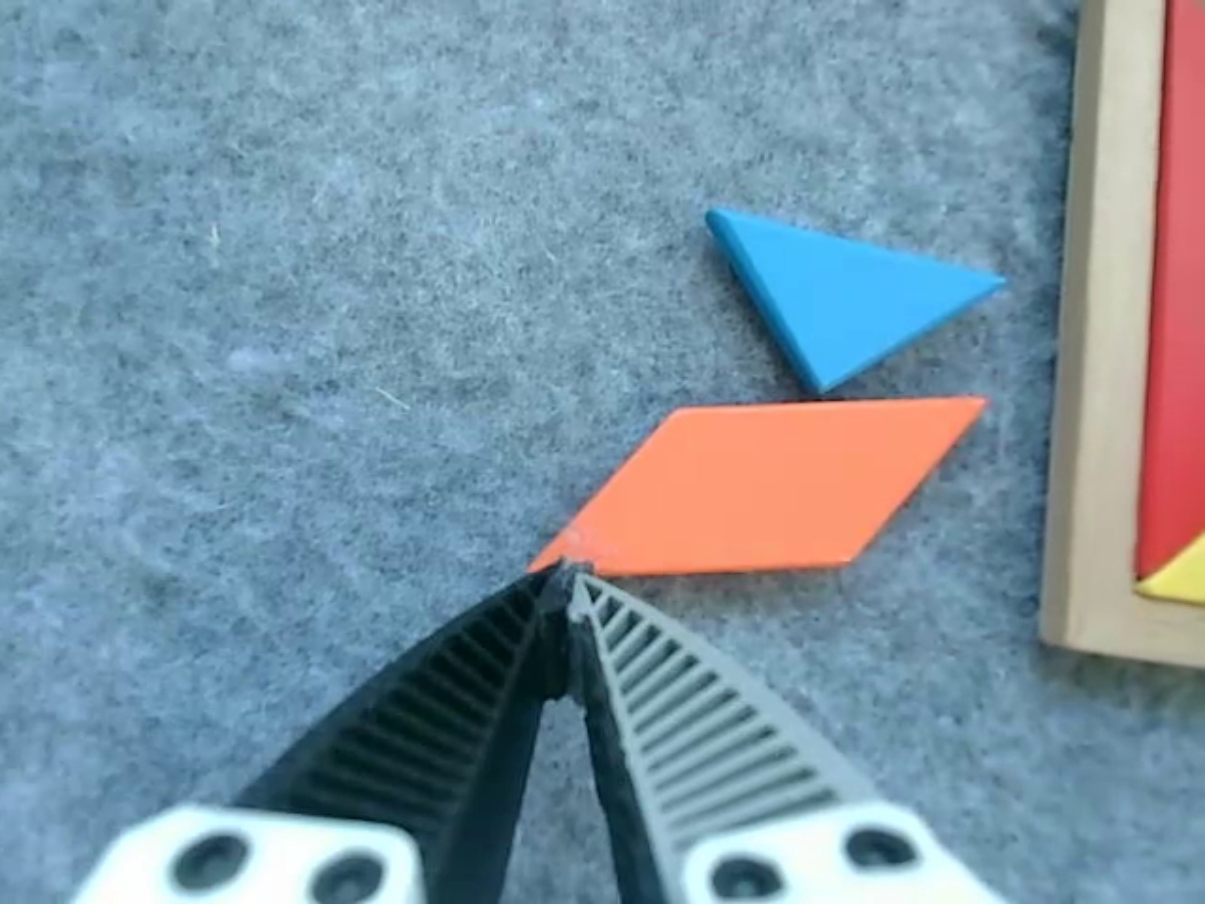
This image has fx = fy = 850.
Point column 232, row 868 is 6 cm above the tabletop.
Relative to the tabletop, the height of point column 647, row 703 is 4 cm.
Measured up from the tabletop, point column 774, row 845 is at 6 cm.
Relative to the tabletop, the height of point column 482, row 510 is 0 cm.
